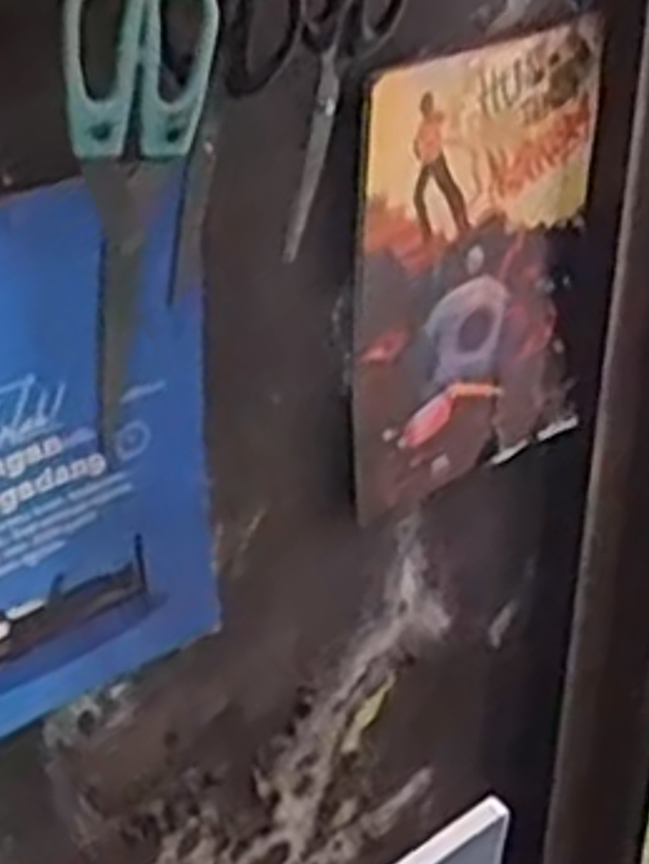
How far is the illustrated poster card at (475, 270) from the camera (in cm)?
96.0
